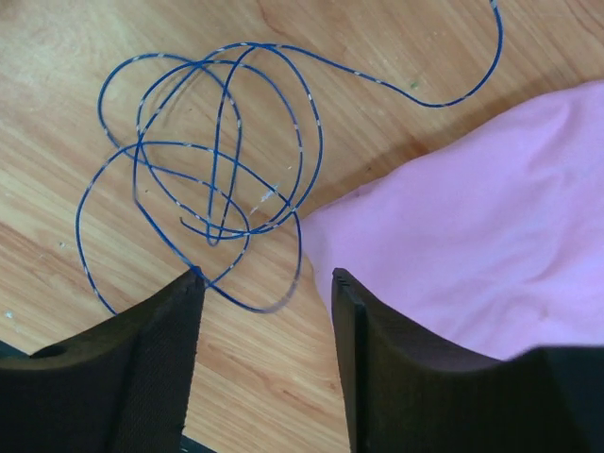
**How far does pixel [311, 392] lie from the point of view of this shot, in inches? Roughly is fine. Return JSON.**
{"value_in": 12}

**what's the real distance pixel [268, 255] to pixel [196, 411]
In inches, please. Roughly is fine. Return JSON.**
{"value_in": 5}

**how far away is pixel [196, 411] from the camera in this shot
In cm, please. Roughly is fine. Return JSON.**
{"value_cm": 29}

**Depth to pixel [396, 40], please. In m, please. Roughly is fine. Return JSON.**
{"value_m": 0.22}

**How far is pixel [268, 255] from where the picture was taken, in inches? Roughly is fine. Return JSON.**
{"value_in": 10}

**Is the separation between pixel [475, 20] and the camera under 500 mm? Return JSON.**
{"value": true}

